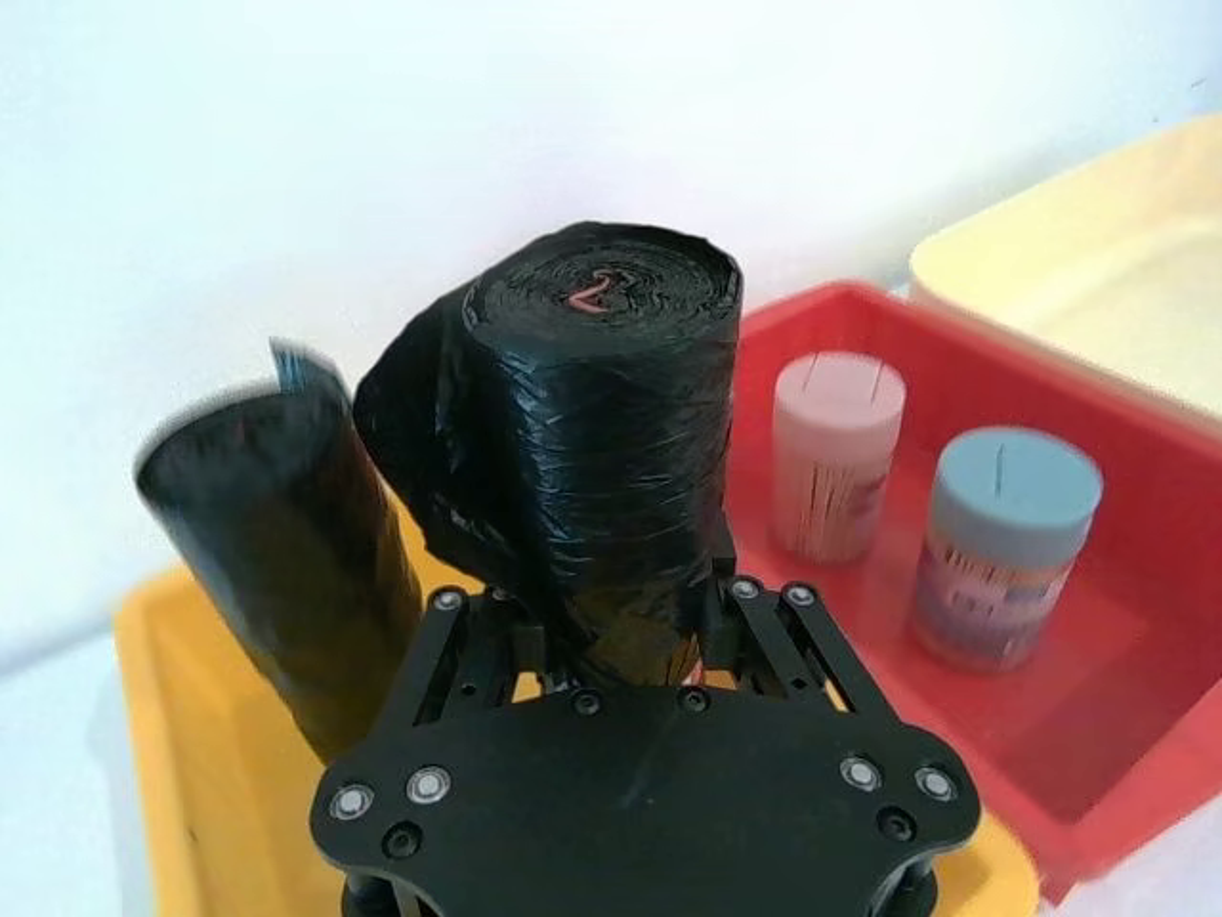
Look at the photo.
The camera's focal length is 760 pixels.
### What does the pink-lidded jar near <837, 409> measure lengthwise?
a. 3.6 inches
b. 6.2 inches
a

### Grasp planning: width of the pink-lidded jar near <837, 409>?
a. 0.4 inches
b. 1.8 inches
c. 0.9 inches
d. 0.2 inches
b

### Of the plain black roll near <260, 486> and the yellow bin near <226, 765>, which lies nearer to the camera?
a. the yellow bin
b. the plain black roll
b

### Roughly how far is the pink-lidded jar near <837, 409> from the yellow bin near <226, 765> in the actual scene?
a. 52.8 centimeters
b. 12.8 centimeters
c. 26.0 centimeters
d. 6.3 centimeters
c

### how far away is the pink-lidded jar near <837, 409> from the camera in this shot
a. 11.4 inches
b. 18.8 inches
a

